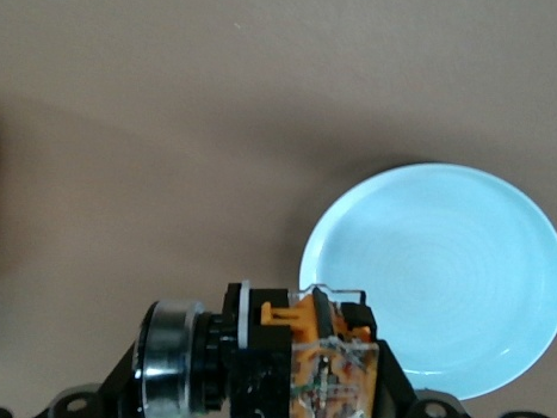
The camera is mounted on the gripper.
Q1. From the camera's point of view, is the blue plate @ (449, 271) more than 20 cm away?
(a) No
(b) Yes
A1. (b) Yes

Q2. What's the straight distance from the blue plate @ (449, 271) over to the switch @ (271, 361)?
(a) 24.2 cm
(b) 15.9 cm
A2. (a) 24.2 cm

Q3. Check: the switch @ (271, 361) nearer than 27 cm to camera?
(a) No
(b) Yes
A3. (b) Yes

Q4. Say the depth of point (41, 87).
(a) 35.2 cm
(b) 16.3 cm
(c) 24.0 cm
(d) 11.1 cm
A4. (a) 35.2 cm

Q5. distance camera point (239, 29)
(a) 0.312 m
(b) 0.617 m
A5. (a) 0.312 m

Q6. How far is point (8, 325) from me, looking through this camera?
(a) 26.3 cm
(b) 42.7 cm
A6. (b) 42.7 cm

